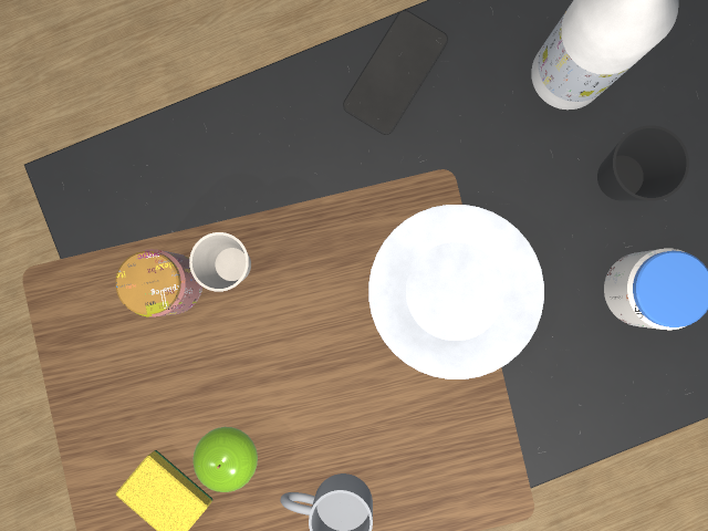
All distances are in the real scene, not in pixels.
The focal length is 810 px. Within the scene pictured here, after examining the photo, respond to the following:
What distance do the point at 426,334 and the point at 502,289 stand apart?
10.5 centimetres

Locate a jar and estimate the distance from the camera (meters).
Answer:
[657, 289], 0.841 meters

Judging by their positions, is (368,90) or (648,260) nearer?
(648,260)

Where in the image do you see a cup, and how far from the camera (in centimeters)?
(219, 261), 96.3 centimeters

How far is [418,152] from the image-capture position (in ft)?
3.168

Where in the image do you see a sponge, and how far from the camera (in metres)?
(164,495), 0.924 metres

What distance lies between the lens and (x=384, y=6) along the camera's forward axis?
174.0 centimetres

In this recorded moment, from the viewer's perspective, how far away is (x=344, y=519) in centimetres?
94.8

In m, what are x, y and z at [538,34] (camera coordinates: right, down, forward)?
(0.221, -0.277, 0.967)

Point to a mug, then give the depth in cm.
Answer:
(335, 506), 94.9 cm

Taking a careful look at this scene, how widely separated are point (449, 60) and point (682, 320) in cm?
40.0

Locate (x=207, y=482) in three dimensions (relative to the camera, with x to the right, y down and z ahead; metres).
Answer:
(-0.164, 0.243, 0.900)

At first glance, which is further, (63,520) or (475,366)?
(63,520)

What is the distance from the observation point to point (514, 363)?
954 mm

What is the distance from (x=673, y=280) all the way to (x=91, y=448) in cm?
68.9

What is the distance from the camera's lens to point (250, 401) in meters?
0.960

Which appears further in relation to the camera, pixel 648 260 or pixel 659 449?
pixel 659 449

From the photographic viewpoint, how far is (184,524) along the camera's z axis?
0.922 metres

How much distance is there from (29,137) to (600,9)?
1389 millimetres

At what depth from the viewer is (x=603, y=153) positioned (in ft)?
3.150

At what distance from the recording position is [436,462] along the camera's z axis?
0.952 meters
